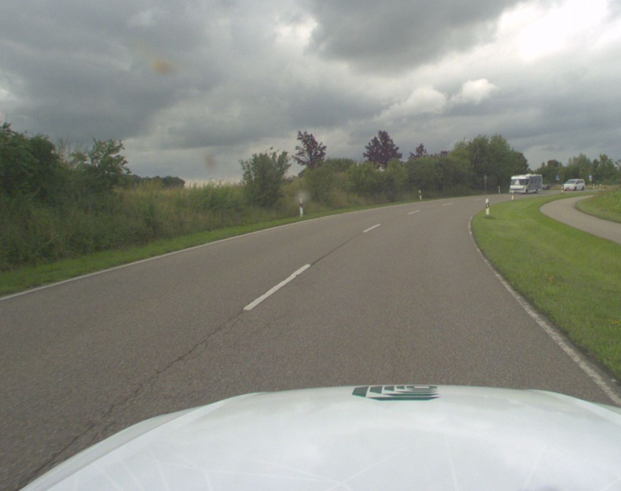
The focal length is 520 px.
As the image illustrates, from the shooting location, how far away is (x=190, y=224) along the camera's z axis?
19687 millimetres

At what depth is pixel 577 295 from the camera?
6588 millimetres

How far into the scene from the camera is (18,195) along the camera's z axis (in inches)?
561

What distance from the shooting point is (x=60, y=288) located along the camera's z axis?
8.72 meters

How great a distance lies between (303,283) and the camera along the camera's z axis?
873 centimetres

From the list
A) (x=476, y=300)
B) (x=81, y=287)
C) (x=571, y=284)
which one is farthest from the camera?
(x=81, y=287)

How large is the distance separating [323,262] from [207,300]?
12.5 ft

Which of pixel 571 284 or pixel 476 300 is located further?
pixel 571 284

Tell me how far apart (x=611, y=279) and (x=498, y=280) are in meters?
1.88

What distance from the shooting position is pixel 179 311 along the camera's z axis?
6.94m

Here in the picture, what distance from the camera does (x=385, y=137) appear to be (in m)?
67.3

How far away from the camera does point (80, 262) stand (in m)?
12.2

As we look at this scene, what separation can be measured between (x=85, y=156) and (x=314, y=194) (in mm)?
20802

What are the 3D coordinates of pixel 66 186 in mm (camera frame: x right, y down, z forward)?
(-7234, -1848, 17014)

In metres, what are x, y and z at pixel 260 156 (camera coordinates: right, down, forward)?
(-2.63, -5.07, 29.93)

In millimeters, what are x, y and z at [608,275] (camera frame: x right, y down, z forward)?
(5189, 533, 8442)

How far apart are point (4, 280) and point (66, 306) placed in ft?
9.65

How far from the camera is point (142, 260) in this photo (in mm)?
11885

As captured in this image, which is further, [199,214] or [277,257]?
[199,214]

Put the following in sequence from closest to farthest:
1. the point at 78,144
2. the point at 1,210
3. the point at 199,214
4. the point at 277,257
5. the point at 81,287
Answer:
1. the point at 81,287
2. the point at 277,257
3. the point at 1,210
4. the point at 78,144
5. the point at 199,214

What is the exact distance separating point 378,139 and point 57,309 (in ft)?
209

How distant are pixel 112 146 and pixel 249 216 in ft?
30.4

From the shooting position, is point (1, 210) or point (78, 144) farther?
point (78, 144)
